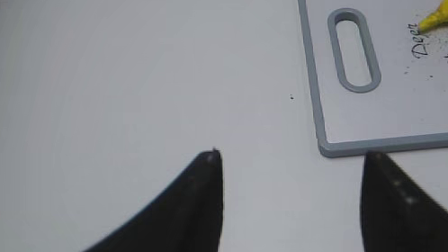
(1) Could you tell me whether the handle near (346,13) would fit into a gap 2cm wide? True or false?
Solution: False
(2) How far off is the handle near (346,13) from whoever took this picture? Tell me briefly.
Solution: In this image, the depth of the handle near (346,13) is roughly 46.8cm.
